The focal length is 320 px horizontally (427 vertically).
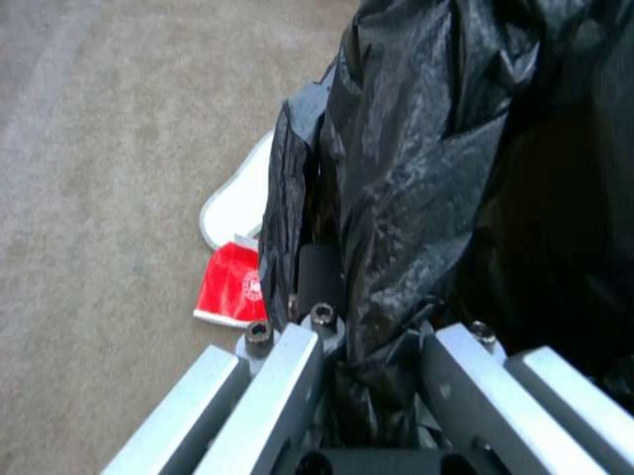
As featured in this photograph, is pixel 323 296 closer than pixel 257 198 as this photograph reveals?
Yes

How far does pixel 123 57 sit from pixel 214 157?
0.36 m

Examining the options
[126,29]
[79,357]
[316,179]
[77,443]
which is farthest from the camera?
[126,29]

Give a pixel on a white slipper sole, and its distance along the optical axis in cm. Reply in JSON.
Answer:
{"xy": [242, 193], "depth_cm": 57.1}

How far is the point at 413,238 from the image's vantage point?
8.5 cm

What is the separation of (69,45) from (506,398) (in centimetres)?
101.9

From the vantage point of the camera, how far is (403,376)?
0.298 ft

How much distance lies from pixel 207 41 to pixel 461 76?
3.092ft

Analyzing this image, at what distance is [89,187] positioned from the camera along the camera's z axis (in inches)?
22.52

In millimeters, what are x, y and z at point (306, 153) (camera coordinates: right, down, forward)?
(-3, -23, 119)

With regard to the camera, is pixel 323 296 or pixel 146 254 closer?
pixel 323 296

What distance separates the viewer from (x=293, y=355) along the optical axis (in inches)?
3.19

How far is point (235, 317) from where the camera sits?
468 mm

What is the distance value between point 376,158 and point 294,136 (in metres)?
0.04

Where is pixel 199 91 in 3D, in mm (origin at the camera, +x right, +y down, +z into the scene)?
(-280, -259, 766)

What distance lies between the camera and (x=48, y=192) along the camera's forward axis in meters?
0.55

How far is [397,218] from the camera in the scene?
8.4 centimetres

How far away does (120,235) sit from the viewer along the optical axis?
0.54 metres
